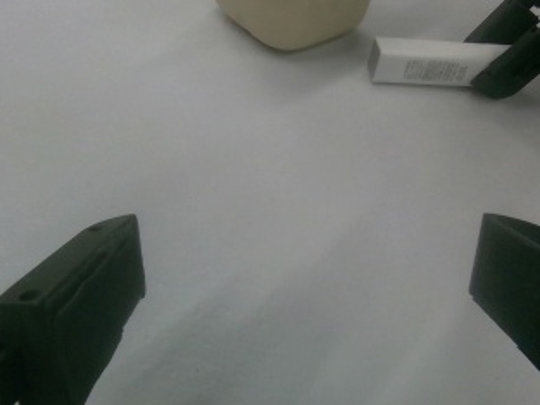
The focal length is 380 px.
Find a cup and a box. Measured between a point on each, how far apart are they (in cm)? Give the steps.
Cup: pixel (294, 21), depth: about 20.3 cm
Box: pixel (432, 61), depth: about 20.7 cm
Difference across the image: about 7.9 cm
Depth difference = 20.7 - 20.3 = 0.4 cm
Straight-line distance = sqrt(difference across the image^2 + depth difference^2) = sqrt(7.9^2 + 0.4^2) = 7.9 cm
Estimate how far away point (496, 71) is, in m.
0.203
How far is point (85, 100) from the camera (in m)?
0.190
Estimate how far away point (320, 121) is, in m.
0.197
